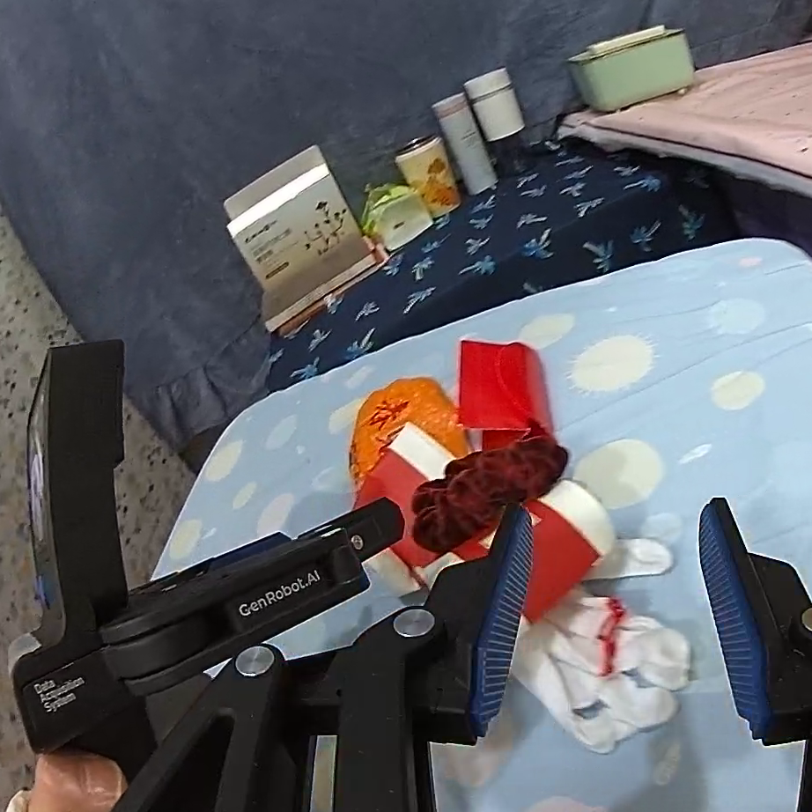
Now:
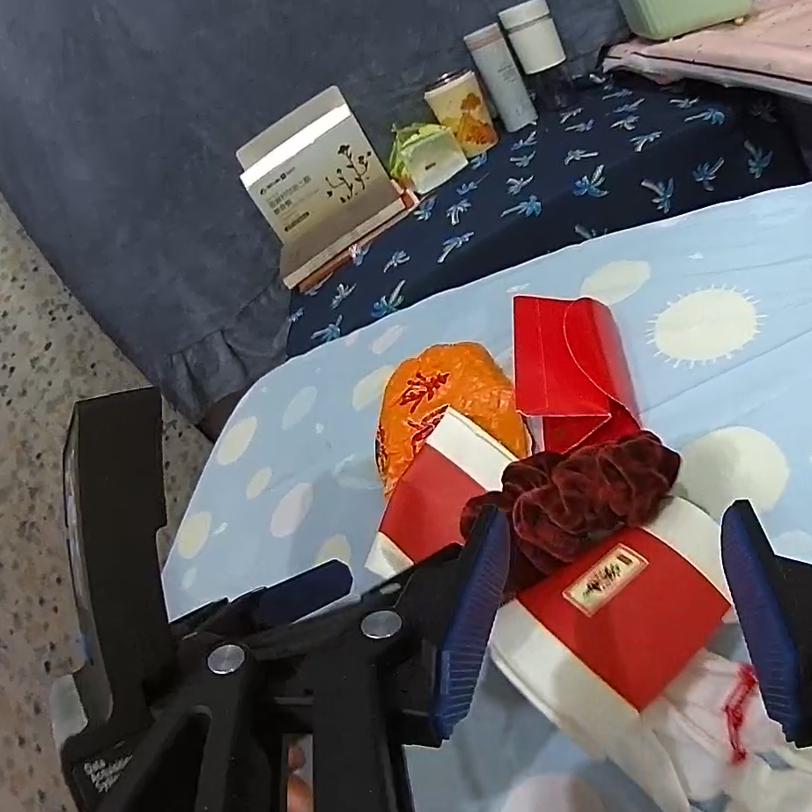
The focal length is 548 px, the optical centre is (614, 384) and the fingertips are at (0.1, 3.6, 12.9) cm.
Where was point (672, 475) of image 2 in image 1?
[562, 463]
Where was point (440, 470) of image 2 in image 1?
[398, 469]
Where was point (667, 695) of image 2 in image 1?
[555, 624]
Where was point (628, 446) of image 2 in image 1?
[529, 441]
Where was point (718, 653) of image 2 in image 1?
[592, 593]
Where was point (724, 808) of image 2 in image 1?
[599, 714]
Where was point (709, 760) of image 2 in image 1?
[589, 677]
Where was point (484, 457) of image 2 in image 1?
[432, 457]
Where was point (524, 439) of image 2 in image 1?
[465, 447]
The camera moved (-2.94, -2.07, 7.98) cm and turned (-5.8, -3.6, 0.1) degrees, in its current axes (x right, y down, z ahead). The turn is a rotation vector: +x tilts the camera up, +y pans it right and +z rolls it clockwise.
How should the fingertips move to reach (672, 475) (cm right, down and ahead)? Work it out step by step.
Match in image 1: (562, 463)
Lens distortion: small
Without the rotation = (562, 463) rotated by (5.8, 3.6, -0.1) degrees = (597, 407)
Shift in x = 597 - 672 = -75 px
Pixels from centre = 597 - 614 = -17 px
Depth = (focal length * move right - pixels from centre * move ahead) / shift = (548 * (-2.94) - (-17) * 7.98) / (-75) = (-1611.12 - (-135.66)) / (-75) = -1475.46 / (-75) = 19.7 cm
Right of the camera = (x - centre x) * depth / focal length = (672 - 614) * 19.7 / 548 = 2.1 cm
Down from the camera = (y - centre y) * depth / focal length = (475 - 384) * 19.7 / 548 = 3.3 cm
From the fingertips = (right, down, depth) - fingertips = (2.1, 3.3, 19.7) - (0.1, 3.6, 12.9) = (2.0, -0.3, 6.8) cm
Between the fingers? no
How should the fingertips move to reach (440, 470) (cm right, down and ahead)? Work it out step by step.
Match in image 1: (398, 469)
Lens distortion: small
Without the rotation = (398, 469) rotated by (5.8, 3.6, -0.1) degrees = (439, 412)
Shift in y = 412 - 470 = -58 px
Pixels from centre = 412 - 384 = 28 px
Depth = (focal length * move down - pixels from centre * move ahead) / shift = (548 * (-2.07) - 28 * 7.98) / (-58) = (-1134.36 - 223.44) / (-58) = -1357.8 / (-58) = 23.4 cm
Right of the camera ~ -7.7 cm
Down from the camera ~ 3.8 cm
From the fingertips = (right, down, depth) - fingertips = (-7.7, 3.8, 23.4) - (0.1, 3.6, 12.9) = (-7.8, 0.2, 10.5) cm
Between the fingers? no
